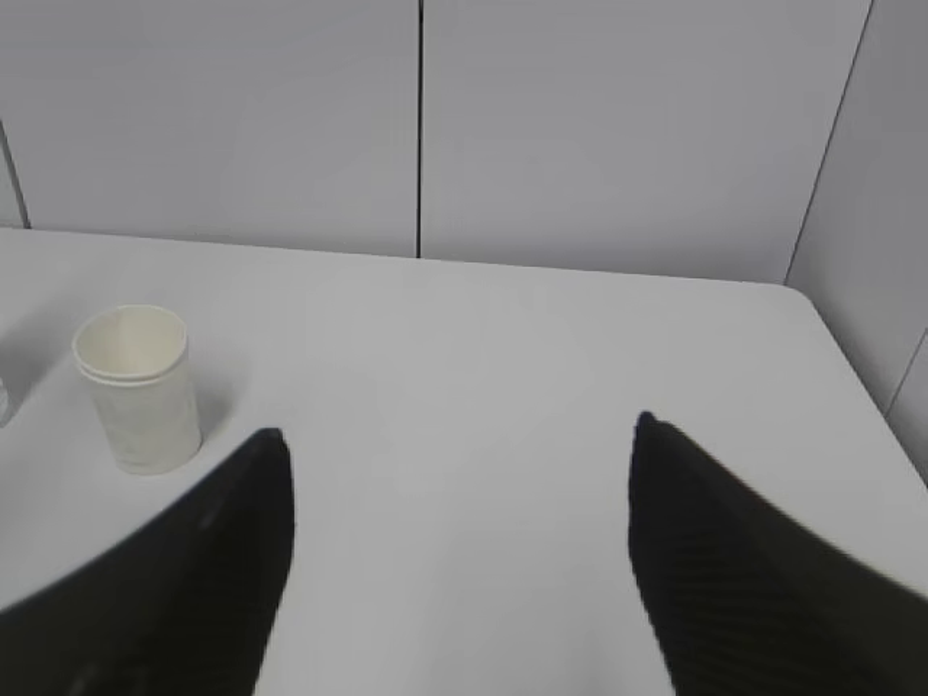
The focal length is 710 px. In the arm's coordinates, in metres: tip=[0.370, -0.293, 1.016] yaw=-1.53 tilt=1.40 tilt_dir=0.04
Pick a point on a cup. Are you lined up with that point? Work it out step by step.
Cup: pixel (138, 383)
Where the gripper would land, going straight down: below the picture
Offset right in the picture ≈ -0.172 m
Offset up in the picture ≈ 0.240 m
Picture right, in the arm's axes = (cos(yaw), sin(yaw)) = (cos(-1.53), sin(-1.53)) = (0.041, -0.999)
Picture up, in the arm's axes = (-sin(yaw), cos(yaw)) = (0.999, 0.041)
Move = offset right · picture right + offset up · picture up = -0.172 · (0.041, -0.999) + 0.240 · (0.999, 0.041) = (0.233, 0.182) m
New position = tip + move = (0.370, -0.293) + (0.233, 0.182) = (0.603, -0.111) m
Distance to move = √(0.233² + 0.182²) = 0.296 m
Lined up (within 0.02 m)? 0.296 ≥ 0.02, so no
